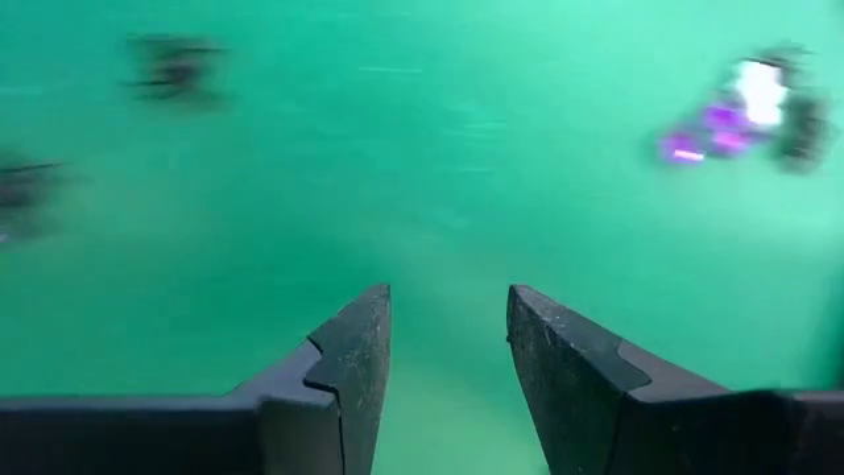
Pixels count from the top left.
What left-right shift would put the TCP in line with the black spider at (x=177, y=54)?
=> The side-to-side move that centers the gripper on the black spider at (x=177, y=54) is 0.101 meters to the left.
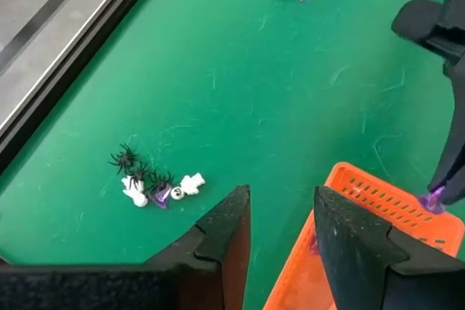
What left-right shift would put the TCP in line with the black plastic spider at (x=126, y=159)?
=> The side-to-side move that centers the gripper on the black plastic spider at (x=126, y=159) is 0.149 meters to the left.
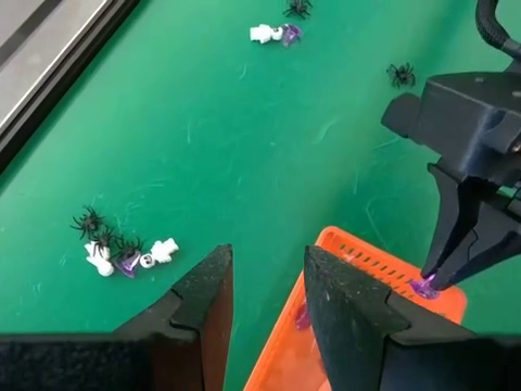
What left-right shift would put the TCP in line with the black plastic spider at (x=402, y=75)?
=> The side-to-side move that centers the gripper on the black plastic spider at (x=402, y=75) is 0.166 meters to the right.
